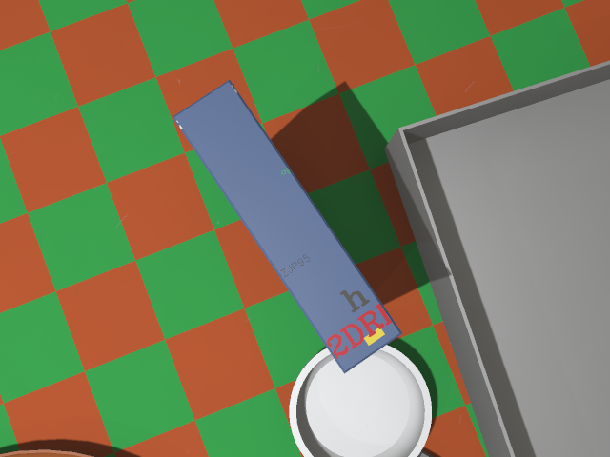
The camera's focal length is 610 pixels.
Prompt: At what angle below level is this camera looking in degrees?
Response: 85

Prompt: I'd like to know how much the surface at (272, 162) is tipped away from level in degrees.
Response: 0

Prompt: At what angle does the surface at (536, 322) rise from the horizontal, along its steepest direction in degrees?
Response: 0

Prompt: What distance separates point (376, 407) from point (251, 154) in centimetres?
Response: 19.7

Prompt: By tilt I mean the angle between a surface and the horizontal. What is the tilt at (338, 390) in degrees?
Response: 0

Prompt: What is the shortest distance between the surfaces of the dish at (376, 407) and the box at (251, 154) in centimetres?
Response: 0.6

